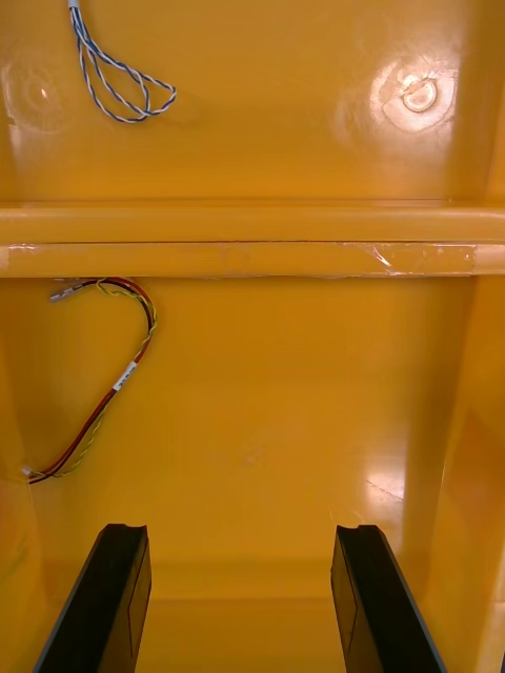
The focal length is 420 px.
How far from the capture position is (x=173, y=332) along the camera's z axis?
26.6cm

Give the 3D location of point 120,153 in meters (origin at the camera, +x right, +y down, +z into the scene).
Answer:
(-0.070, -0.104, 0.234)

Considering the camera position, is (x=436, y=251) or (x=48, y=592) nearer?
(x=436, y=251)

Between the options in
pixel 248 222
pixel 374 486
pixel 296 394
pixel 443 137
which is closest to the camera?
pixel 248 222

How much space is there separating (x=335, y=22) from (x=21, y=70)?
169 millimetres

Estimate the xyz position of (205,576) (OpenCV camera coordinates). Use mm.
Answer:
(-30, 190, 326)

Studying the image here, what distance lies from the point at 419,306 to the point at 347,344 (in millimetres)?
51

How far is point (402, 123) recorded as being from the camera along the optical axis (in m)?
0.232

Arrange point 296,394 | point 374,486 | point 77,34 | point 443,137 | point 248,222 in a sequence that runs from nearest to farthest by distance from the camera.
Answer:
1. point 248,222
2. point 77,34
3. point 443,137
4. point 296,394
5. point 374,486

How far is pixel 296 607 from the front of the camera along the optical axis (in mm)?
329

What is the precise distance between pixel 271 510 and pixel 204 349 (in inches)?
5.33

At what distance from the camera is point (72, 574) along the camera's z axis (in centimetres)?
32.2

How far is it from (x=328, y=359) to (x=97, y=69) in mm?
214

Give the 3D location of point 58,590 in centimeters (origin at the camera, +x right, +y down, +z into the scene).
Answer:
(-14.4, 19.9, 32.0)

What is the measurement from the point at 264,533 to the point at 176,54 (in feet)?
1.050

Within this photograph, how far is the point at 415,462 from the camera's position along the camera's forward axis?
11.80 inches

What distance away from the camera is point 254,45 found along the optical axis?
0.219m

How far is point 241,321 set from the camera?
26.5cm

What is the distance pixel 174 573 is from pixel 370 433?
18.9 centimetres

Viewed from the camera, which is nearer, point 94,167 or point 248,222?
point 248,222

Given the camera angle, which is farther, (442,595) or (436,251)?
(442,595)

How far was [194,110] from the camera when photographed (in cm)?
22.8

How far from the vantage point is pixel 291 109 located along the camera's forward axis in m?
0.229
